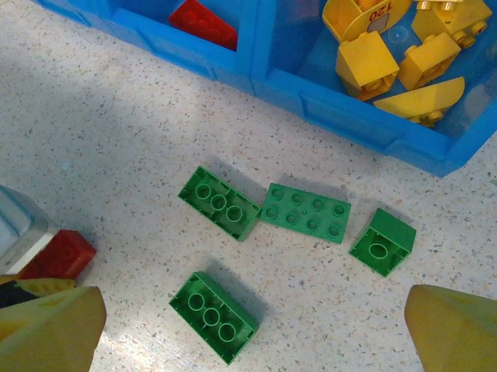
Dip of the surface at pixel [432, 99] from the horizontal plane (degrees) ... 6
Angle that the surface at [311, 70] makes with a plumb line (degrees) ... 88
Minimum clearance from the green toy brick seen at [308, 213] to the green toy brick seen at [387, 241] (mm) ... 10
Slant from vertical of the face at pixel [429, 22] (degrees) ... 1
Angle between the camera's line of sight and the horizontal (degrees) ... 73
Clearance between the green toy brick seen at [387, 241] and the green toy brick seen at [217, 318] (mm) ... 86
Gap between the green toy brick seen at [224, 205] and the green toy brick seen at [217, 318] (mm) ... 35
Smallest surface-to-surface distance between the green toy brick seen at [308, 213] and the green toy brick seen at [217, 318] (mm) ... 60
